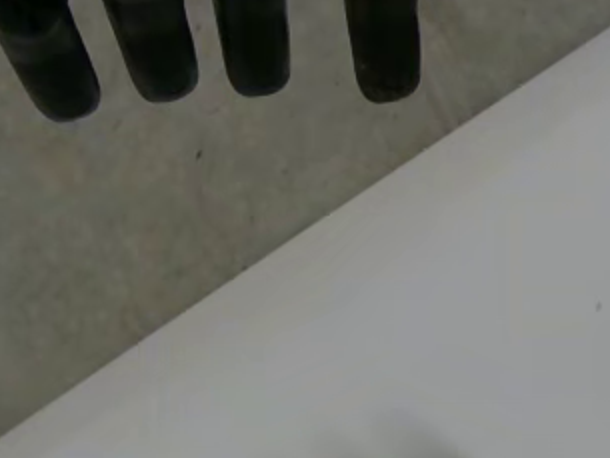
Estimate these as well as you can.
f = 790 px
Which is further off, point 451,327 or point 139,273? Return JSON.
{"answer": "point 139,273"}

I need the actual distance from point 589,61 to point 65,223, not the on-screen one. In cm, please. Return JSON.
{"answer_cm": 45.7}

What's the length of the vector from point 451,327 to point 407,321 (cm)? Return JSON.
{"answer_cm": 3.7}

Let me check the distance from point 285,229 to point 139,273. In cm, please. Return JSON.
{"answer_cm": 12.6}

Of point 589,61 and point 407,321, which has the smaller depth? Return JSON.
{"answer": "point 407,321"}

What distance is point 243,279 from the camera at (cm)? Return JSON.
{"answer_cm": 65.8}

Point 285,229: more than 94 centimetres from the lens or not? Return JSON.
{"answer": false}

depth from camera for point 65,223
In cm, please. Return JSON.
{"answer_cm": 64.1}

